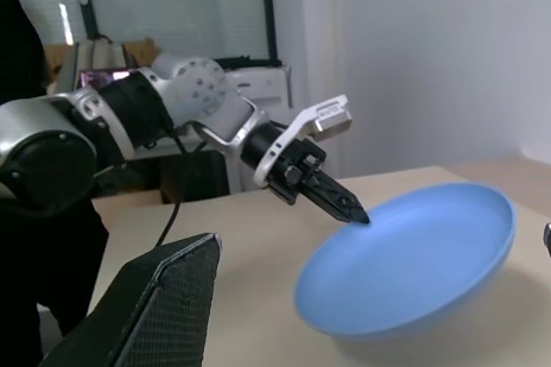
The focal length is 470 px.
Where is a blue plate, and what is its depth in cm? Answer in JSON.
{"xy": [350, 285], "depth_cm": 42.3}
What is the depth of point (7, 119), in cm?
34.2
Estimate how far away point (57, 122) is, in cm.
35.8
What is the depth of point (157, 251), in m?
0.08
